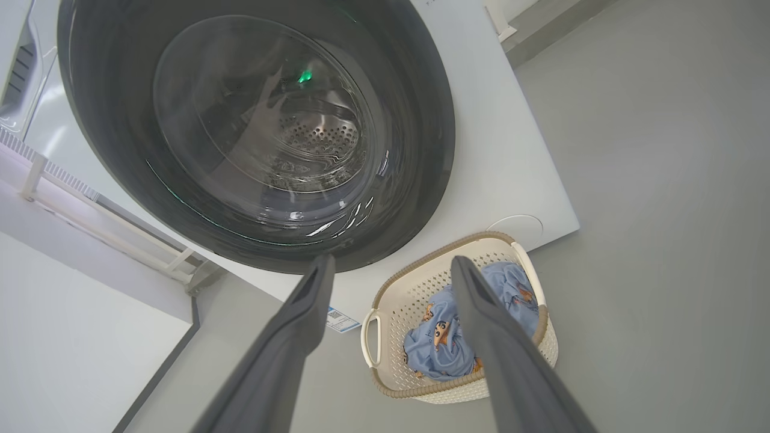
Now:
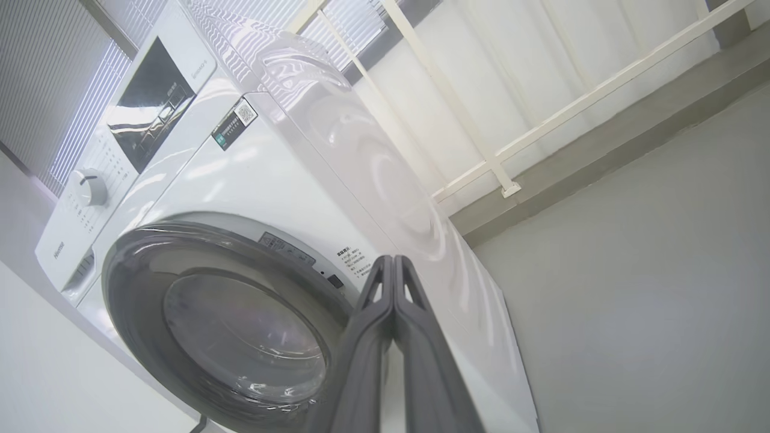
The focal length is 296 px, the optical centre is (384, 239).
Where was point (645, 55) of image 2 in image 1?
out of view
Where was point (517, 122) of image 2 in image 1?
out of view
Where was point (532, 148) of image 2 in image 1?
out of view
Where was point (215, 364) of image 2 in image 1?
[208, 189]
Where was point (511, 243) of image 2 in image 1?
hidden
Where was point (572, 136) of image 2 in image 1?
out of view
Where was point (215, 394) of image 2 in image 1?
[213, 224]
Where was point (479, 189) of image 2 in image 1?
hidden
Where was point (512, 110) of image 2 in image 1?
out of view
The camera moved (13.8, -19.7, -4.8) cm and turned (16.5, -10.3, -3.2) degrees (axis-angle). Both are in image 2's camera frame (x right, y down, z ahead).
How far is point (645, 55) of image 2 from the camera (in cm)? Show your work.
Same point in image 1: out of view, so can't triangulate
Depth ≈ 94.9 cm
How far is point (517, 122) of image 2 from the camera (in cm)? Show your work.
Same point in image 1: out of view, so can't triangulate
Depth ≈ 115.6 cm
